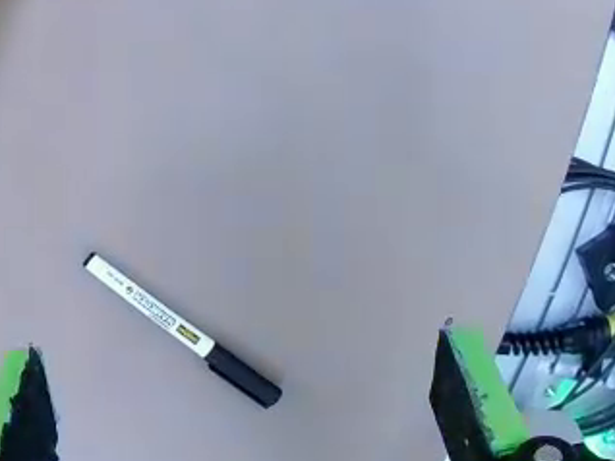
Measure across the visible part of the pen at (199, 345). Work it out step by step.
True size ~ 13.6 cm
Opposite edges: (85, 260), (275, 401)
Apparent size = sqrt((275 - 85)**2 + (401 - 260)**2) = 237 px
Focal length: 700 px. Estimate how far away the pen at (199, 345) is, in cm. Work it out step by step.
Depth = focal length * true size / apparent size = 700 * 13.6 / 237 = 40.2 cm
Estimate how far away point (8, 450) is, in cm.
10.7
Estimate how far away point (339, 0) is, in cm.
36.9
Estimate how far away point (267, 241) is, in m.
0.386
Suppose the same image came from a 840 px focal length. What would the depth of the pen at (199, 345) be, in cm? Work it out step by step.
Depth = focal length * true size / apparent size = 840 * 13.6 / 237 = 48.2 cm
